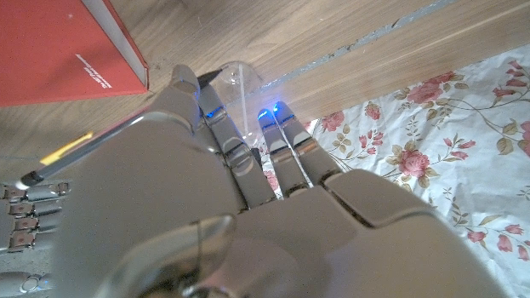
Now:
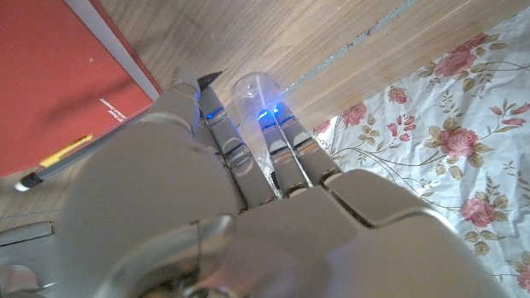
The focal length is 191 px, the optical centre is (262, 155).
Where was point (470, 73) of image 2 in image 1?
[434, 105]
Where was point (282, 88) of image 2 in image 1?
[265, 82]
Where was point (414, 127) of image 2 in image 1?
[381, 143]
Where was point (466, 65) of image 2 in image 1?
[433, 97]
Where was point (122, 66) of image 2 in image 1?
[102, 28]
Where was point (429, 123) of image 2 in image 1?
[393, 141]
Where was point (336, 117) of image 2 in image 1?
[316, 120]
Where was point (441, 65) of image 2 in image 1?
[413, 91]
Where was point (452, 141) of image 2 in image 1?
[408, 162]
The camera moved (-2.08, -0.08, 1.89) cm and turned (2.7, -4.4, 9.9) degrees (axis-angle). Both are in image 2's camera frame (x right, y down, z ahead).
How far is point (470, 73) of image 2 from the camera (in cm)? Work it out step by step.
In image 1: (434, 105)
Lens distortion: small, but non-square pixels can throw off triangulation
Depth by eye ≈ 37.9 cm
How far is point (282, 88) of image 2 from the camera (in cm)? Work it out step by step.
In image 1: (265, 82)
Lens distortion: small, but non-square pixels can throw off triangulation
Depth by eye ≈ 31.2 cm
